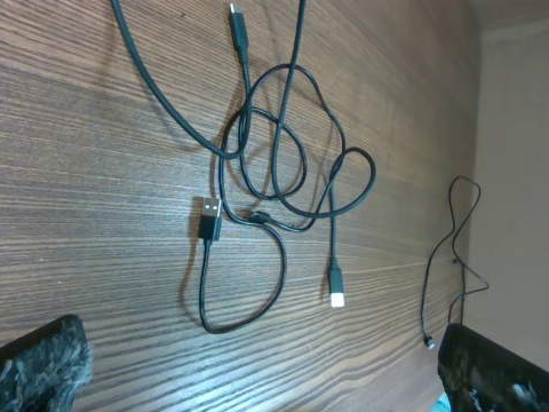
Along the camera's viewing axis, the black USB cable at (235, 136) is 27.7 cm out.
